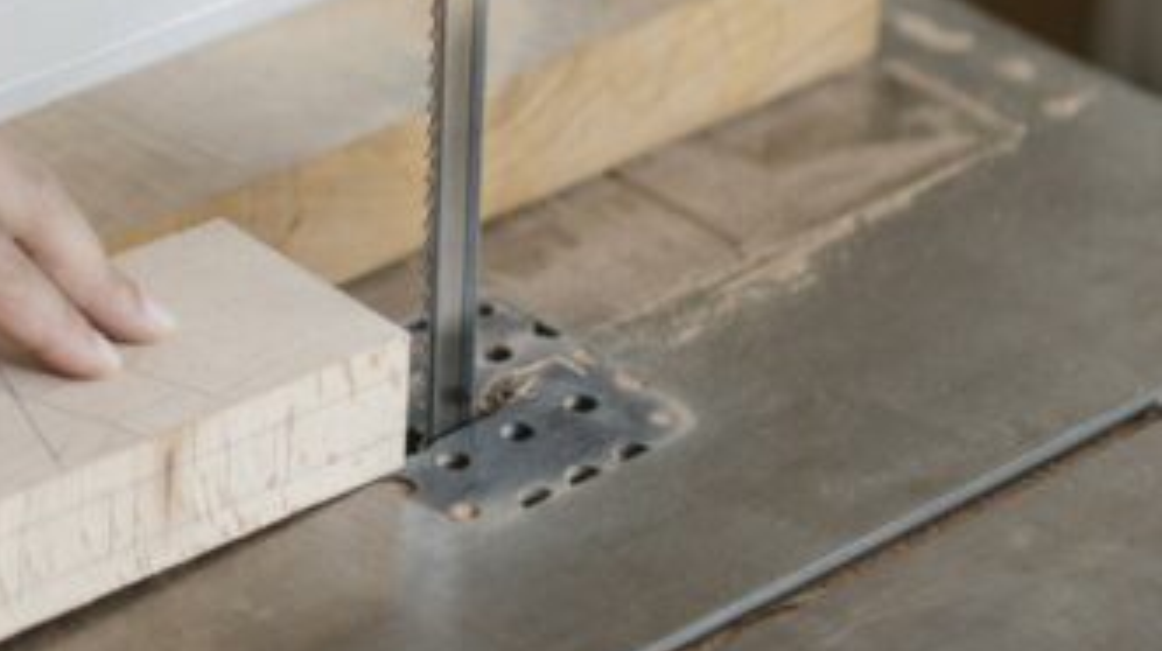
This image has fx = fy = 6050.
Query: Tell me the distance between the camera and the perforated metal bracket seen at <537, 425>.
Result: 1.63 m.
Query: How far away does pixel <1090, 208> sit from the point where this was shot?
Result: 1.74 m.
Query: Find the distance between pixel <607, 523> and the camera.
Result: 1.59 m.
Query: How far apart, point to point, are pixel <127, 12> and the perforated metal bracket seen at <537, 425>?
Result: 0.19 m.
